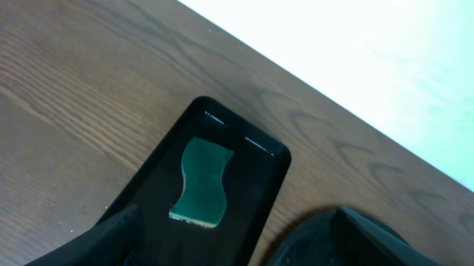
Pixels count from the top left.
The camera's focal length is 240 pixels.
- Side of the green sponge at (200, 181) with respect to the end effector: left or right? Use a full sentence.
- From the hand's current position, the green sponge at (200, 181) is to the left.
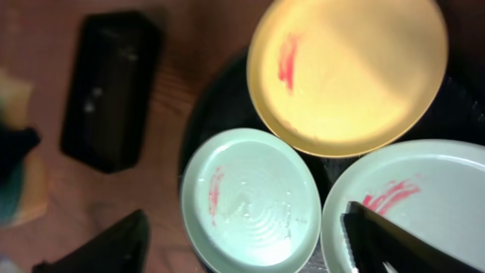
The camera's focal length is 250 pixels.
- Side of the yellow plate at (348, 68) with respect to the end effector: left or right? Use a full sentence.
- From the hand's current position, the yellow plate at (348, 68) is to the right.
